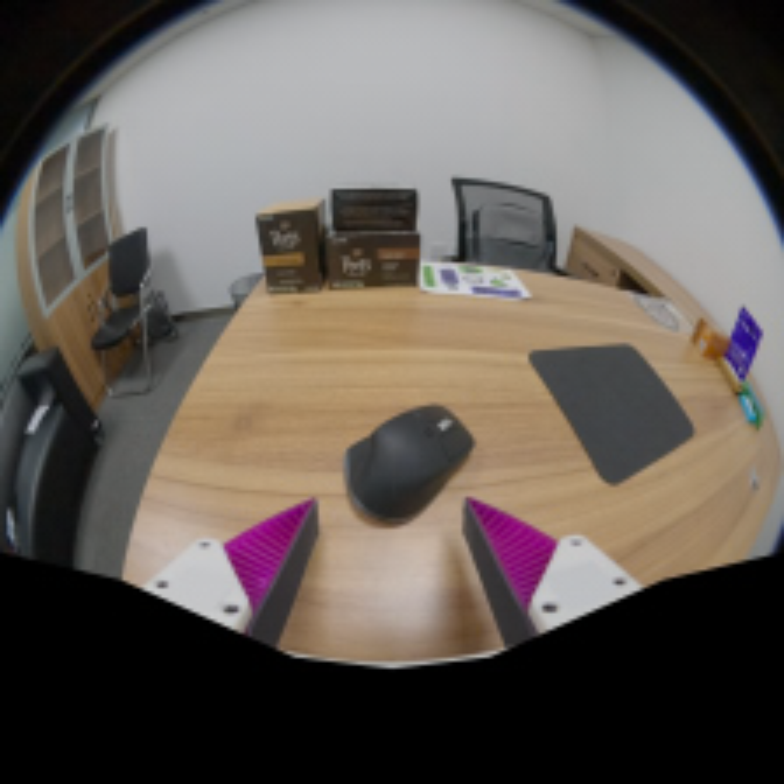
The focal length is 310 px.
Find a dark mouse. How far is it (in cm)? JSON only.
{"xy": [404, 463], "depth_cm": 21.5}
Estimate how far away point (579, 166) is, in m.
1.125
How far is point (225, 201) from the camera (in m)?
1.311
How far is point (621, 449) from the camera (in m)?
0.262
